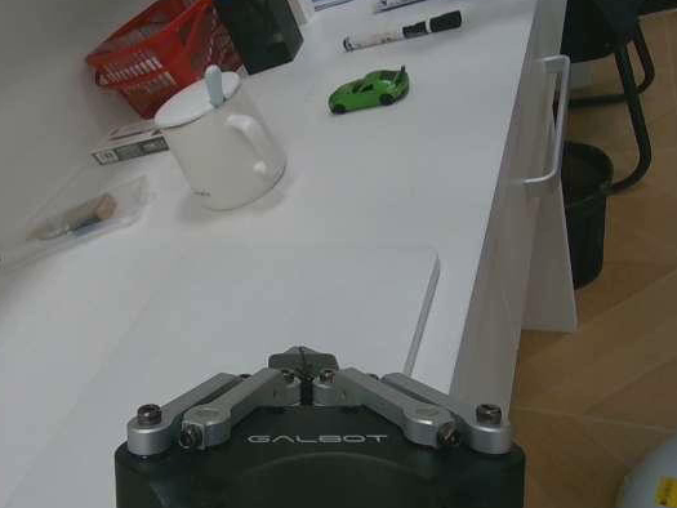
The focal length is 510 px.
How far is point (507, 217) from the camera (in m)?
0.365
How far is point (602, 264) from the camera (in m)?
1.101
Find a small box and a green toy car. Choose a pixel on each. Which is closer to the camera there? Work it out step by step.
Small box: pixel (134, 141), depth ≈ 65.4 cm
Green toy car: pixel (381, 87), depth ≈ 47.2 cm
Compare the depths: 47.2 < 65.4
Answer: green toy car
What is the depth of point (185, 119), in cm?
41.2
